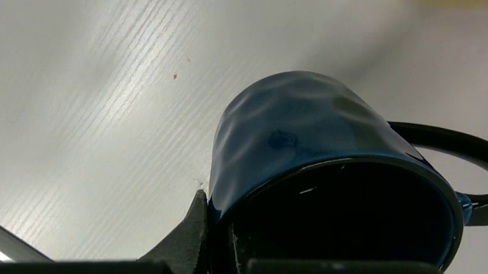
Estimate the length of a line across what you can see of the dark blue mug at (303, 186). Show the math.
Physical size ≈ 8.1 cm
Opposite edges: (209, 186), (450, 186)
Size in pixels = 450 - 209 = 241 px
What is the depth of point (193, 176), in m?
0.268
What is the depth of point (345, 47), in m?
0.229
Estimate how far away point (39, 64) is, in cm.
24.7
